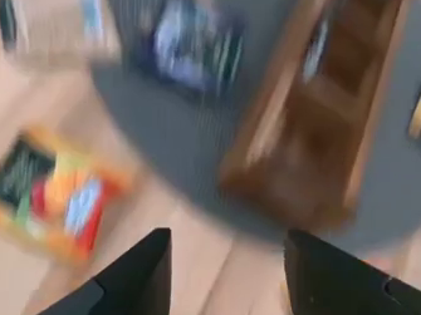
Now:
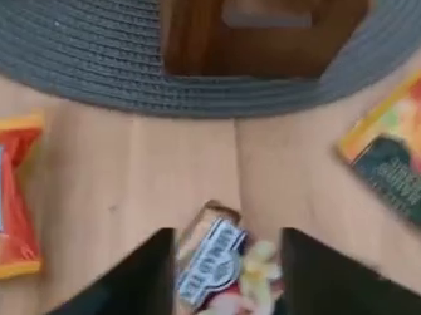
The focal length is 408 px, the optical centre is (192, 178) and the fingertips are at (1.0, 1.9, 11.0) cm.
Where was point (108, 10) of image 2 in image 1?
[202, 127]
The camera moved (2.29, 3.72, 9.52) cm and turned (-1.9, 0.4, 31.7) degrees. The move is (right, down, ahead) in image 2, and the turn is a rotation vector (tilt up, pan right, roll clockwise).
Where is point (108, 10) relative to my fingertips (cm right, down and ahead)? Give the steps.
Match in image 1: (202, 127)
Lens distortion: small
Corrected for the turn = (202, 127) rotated by (1.9, -0.4, -31.7) degrees = (167, 117)
Disparity in y = 117 - 10 = 107 px
Pixels from centre = 117 - 178 = -61 px
Depth = (focal length · move down - pixels from centre · move ahead) / disparity = (408 · 3.72 - (-61) · 9.52) / 107 = (1517.76 - (-580.72)) / 107 = 2098.48 / 107 = 19.6 cm
Right of the camera = (x - centre x) · depth / focal length = (108 - 192) · 19.6 / 408 = -4.0 cm
Down from the camera = (y - centre y) · depth / focal length = (10 - 178) · 19.6 / 408 = -8.1 cm
From the fingertips = (right, down, depth) - fingertips = (-4.0, -8.1, 19.6) - (1.0, 1.9, 11.0) = (-5.0, -10.0, 8.6) cm
Would the fingertips close on that exact spot? no
